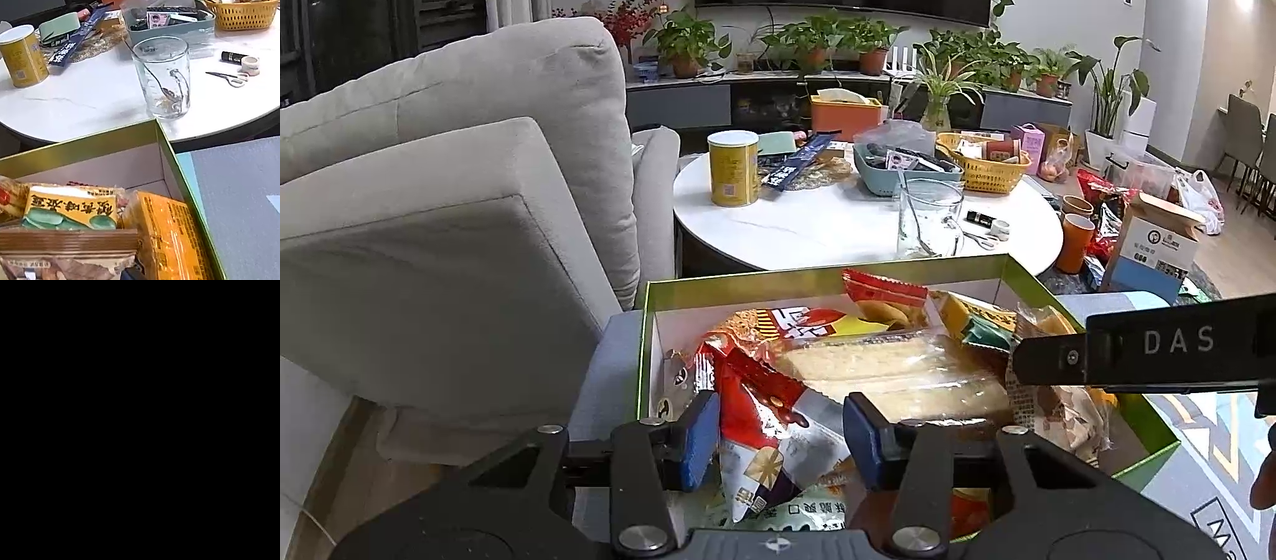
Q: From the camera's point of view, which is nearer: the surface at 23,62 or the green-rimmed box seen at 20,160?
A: green-rimmed box seen at 20,160
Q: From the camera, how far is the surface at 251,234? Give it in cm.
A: 27.5
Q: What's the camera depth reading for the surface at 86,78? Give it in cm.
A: 73.3
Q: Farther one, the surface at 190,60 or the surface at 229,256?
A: surface at 190,60
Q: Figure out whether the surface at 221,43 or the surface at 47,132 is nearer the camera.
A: surface at 47,132
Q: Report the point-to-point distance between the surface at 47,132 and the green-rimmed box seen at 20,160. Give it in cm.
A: 32.0
